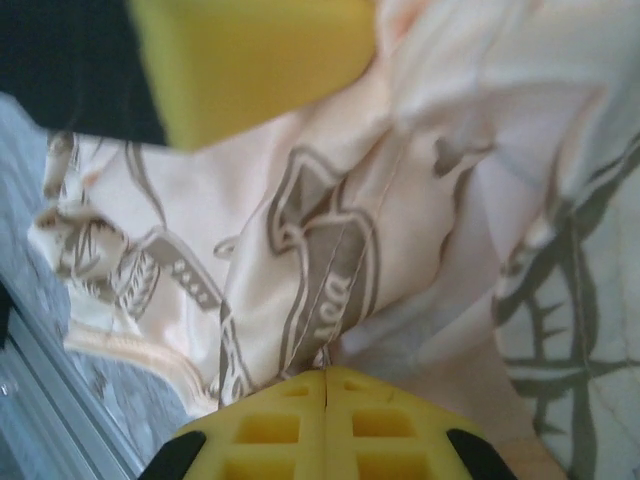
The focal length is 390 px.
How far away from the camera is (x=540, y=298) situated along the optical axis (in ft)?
0.27

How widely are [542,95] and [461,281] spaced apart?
0.04 m

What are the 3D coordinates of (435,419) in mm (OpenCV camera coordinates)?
(19, 31, 66)

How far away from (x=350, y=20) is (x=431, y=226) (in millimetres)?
43

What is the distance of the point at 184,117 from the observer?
6.1 cm

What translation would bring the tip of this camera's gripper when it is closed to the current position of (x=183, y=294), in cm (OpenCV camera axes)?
(-6.1, -1.2, 7.7)

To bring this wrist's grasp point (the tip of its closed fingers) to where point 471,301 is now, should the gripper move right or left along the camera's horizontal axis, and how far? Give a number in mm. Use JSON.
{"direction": "right", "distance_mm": 33}

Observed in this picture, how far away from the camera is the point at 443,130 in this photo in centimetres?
7.4

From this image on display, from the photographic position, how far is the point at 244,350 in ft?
0.30

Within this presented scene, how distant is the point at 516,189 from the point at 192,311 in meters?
0.13

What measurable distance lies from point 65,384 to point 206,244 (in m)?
0.21

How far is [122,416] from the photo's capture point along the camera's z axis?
0.22m

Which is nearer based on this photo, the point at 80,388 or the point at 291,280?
the point at 291,280

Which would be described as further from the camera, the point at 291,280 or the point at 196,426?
the point at 291,280

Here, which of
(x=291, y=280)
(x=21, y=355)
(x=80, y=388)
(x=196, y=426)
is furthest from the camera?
(x=21, y=355)

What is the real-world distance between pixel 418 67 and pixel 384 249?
36 millimetres

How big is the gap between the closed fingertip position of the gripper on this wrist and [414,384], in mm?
24

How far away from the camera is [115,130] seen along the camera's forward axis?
0.07 m

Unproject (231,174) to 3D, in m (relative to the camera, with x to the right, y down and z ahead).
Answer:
(-0.025, -0.018, 0.107)

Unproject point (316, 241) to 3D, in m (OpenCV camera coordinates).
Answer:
(-0.001, 0.000, 0.087)

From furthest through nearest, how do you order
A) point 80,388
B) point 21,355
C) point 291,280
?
1. point 21,355
2. point 80,388
3. point 291,280

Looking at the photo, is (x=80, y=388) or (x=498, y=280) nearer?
(x=498, y=280)

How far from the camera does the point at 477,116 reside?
0.07 meters

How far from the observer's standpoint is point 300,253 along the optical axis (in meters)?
0.09

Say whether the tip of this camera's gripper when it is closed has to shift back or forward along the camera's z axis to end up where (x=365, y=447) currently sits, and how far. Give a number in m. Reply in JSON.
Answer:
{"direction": "back", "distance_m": 0.034}

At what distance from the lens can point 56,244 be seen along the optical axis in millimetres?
176

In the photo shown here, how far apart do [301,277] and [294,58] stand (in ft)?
0.15
